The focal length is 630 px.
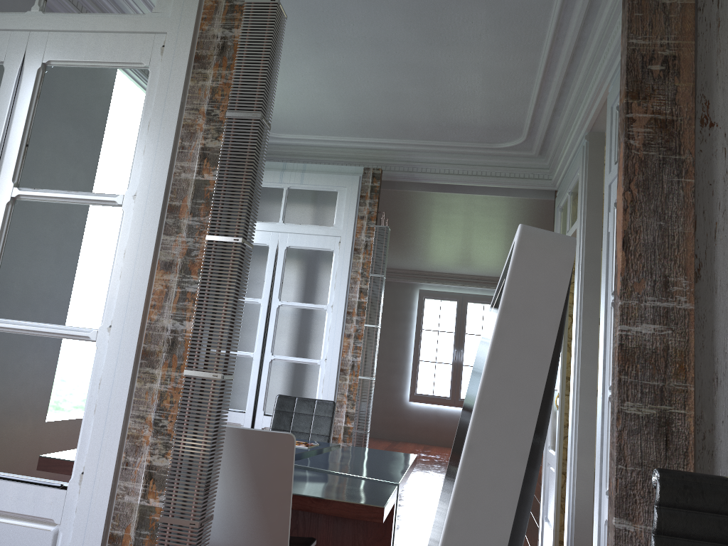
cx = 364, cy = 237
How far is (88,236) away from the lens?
2016 millimetres

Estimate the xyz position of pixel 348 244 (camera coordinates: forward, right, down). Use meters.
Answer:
(5.08, -0.12, 0.05)

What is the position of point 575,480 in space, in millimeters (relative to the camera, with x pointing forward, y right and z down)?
(3602, 1210, 1391)

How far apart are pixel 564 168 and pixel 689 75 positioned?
3.13 meters

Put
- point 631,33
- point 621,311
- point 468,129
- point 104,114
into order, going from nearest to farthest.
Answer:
1. point 621,311
2. point 631,33
3. point 104,114
4. point 468,129

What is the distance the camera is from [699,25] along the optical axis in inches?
69.6

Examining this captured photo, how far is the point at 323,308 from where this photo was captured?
501cm

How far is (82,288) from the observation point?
1.98m

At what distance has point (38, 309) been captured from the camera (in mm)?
1988

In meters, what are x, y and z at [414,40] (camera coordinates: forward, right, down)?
(3.58, 0.29, -1.12)

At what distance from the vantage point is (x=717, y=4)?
177 cm

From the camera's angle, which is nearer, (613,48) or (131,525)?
(131,525)

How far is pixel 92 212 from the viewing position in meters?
2.03

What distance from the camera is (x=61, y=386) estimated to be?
1920 mm

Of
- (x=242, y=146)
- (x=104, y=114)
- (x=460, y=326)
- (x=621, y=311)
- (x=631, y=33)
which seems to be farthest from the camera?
(x=460, y=326)

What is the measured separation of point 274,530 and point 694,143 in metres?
1.75

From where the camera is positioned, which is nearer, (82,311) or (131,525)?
(131,525)

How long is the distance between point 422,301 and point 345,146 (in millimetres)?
6406

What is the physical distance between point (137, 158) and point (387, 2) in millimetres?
1754

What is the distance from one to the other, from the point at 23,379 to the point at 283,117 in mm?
3312

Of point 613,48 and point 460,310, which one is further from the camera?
point 460,310

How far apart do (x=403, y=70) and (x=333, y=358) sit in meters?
2.26

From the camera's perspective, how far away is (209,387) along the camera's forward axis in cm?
185
